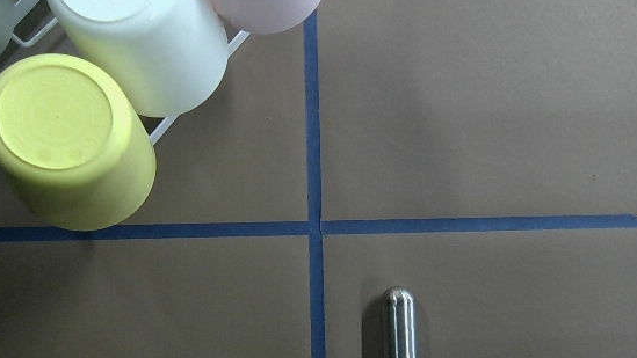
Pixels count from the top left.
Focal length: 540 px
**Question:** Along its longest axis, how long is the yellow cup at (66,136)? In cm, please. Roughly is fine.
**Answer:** That's around 9 cm.

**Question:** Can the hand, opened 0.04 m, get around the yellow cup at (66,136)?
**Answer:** no

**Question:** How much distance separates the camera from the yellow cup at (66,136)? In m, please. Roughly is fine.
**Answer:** 0.22 m.

